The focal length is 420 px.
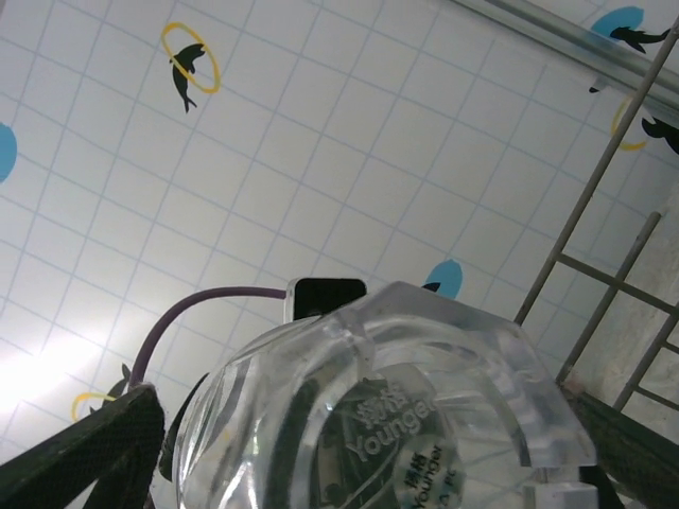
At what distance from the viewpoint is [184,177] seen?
0.612 meters

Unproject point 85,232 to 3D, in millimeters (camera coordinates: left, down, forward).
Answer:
(394, -34, 628)

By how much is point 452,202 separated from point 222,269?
354 mm

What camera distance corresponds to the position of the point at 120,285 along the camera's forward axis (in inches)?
25.00

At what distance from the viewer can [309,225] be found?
612 millimetres

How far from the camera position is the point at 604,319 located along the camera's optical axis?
0.531m

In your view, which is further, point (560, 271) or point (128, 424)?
point (560, 271)

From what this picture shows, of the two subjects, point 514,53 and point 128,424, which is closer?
point 128,424

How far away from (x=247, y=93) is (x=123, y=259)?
312 mm

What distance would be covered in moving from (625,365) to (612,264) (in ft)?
0.617

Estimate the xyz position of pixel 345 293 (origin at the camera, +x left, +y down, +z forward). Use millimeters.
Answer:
(-1, 21, 233)

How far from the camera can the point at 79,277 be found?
0.637 m

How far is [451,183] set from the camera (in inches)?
23.43

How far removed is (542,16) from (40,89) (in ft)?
2.342

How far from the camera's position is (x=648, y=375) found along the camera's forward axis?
424 mm

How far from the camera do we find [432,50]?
0.576 m

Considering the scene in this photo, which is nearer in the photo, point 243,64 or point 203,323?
point 243,64
